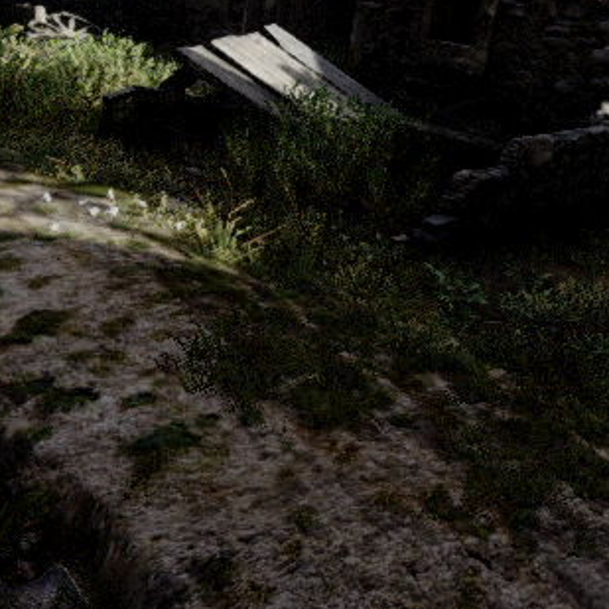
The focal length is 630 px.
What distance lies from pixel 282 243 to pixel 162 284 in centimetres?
75

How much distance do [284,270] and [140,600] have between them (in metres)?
2.17

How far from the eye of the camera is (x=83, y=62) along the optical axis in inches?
279

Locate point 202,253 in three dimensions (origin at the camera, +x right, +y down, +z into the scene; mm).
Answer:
(-553, -306, 3774)

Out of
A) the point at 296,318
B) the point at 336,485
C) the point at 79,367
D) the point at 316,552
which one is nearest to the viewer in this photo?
the point at 316,552

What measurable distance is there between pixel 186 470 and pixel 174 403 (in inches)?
14.3

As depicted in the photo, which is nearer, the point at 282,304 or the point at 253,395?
the point at 253,395

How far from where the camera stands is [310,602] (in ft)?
5.91

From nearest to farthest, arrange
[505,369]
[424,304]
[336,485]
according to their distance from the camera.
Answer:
1. [336,485]
2. [505,369]
3. [424,304]

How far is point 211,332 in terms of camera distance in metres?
2.97

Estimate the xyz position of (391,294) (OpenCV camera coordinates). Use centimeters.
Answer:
(49, -6, 340)

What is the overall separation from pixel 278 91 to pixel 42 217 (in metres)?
3.03

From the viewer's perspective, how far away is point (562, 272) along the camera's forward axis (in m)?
4.33

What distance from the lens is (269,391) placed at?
251cm

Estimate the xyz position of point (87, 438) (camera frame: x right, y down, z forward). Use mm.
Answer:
(-703, 443, 2352)

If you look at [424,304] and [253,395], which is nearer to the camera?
[253,395]

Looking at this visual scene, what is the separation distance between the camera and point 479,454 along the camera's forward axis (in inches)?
91.0

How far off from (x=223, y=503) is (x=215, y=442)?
285 millimetres

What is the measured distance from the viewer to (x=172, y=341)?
9.49 ft

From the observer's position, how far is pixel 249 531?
2010 millimetres

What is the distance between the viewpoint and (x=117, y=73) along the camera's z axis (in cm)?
747

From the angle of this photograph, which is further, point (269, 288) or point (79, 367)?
point (269, 288)

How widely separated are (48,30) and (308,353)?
1016 cm
